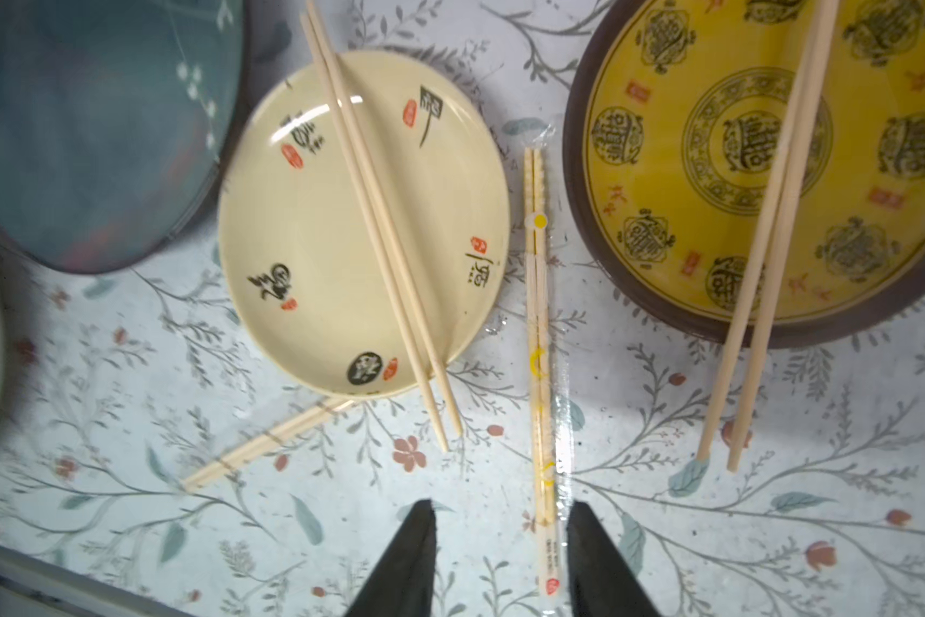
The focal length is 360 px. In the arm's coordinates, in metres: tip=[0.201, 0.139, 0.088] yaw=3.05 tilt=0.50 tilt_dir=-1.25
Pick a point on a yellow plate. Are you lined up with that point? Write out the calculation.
Yellow plate: at (301, 271)
Spot straight below the gripper: (538, 431)
Error right in the image ~ -0.126 m
Error up in the image ~ 0.072 m
Image right, in the arm's axes = (cos(yaw), sin(yaw)) = (cos(3.05), sin(3.05)) = (-0.996, 0.091)
Image up, in the arm's axes = (-sin(yaw), cos(yaw)) = (-0.091, -0.996)
Move = error right * image right + error up * image up = -0.126 * (-0.996, 0.091) + 0.072 * (-0.091, -0.996) = (0.119, -0.083) m
Target = tip + move = (0.201, 0.139) + (0.119, -0.083) = (0.320, 0.056) m
Length of the move = sqrt(0.119**2 + (-0.083)**2) = 0.145 m
Lined up (within 0.02 m)? 0.145 >= 0.02, so no
